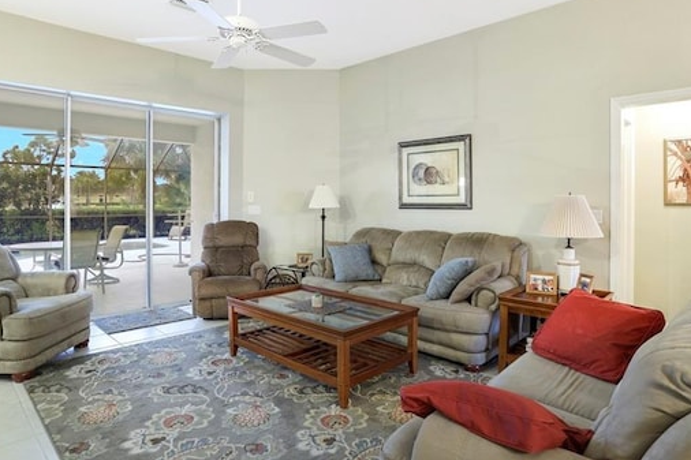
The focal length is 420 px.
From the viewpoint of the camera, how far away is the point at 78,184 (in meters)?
4.47

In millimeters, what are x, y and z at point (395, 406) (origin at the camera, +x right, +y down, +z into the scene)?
(309, 1094, 2694)

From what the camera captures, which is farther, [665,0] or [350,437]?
[665,0]

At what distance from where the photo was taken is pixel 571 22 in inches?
140

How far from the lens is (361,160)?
17.5 ft

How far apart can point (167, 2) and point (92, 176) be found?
7.16ft

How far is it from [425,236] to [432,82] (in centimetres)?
170

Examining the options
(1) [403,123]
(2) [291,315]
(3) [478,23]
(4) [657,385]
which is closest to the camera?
(4) [657,385]

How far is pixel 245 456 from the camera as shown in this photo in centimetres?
218

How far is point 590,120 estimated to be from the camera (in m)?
3.52

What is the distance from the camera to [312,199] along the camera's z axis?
5.04 meters

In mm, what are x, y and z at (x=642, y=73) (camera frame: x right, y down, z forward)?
(2302, -1223, 3236)

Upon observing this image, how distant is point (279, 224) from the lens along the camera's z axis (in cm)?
553

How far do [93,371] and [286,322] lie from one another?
1.52 metres

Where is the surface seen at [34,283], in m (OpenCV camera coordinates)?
(-2.67, 0.45, 3.57)

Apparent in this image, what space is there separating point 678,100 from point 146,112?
5.13 m

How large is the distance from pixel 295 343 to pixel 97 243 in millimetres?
2837

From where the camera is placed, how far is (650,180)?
13.7 feet

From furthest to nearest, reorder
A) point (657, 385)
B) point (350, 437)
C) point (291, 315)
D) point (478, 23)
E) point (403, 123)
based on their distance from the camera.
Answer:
1. point (403, 123)
2. point (478, 23)
3. point (291, 315)
4. point (350, 437)
5. point (657, 385)

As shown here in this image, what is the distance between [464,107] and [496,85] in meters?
0.37

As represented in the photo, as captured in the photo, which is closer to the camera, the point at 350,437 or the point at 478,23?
the point at 350,437

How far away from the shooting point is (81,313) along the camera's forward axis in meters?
3.46

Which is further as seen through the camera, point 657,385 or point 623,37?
point 623,37
